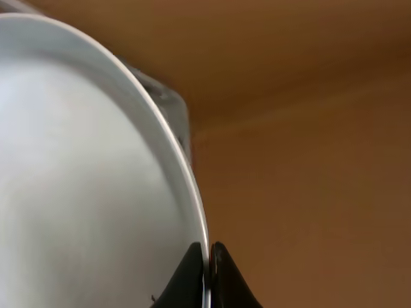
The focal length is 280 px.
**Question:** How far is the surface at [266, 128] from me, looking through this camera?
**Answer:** 22.0 inches

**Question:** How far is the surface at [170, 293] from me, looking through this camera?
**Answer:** 2.4 inches

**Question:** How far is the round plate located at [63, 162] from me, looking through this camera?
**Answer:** 5.6 inches

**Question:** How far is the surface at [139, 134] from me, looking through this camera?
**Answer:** 5.1 inches

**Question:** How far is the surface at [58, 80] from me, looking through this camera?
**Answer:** 5.2 inches

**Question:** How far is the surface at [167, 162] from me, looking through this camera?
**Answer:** 5.0 inches

